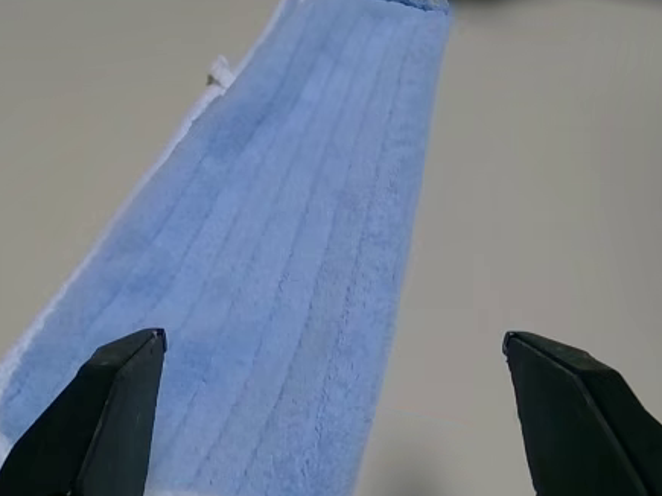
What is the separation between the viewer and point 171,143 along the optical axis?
264mm

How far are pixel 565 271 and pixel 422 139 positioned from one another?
90mm

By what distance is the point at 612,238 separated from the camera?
24.6cm

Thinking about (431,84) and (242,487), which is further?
(431,84)

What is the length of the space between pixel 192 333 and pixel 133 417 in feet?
0.295

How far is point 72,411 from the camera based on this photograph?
8.6 cm

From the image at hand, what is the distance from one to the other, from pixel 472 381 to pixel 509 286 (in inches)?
1.83

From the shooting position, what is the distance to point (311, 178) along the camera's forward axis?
0.825ft

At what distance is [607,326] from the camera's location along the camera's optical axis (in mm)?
212

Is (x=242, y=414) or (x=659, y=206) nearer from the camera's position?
(x=242, y=414)

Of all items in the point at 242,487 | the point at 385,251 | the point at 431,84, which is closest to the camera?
the point at 242,487

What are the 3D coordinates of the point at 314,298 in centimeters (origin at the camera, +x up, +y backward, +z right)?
(-1.8, -20.5, -0.6)

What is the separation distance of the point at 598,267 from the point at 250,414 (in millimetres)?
145

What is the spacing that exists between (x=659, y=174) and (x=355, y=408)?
188 mm

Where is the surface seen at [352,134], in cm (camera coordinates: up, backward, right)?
(5.1, -27.9, 0.9)

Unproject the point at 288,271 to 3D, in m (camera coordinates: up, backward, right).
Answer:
(-0.009, -0.212, -0.015)

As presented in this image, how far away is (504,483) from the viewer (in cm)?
16.8

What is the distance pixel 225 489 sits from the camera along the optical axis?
15.1 centimetres

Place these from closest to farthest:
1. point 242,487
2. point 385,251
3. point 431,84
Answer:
point 242,487, point 385,251, point 431,84

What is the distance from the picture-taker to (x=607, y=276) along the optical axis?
0.230 metres

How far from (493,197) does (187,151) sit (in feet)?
0.426

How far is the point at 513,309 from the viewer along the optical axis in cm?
21.6

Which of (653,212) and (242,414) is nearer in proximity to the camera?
(242,414)
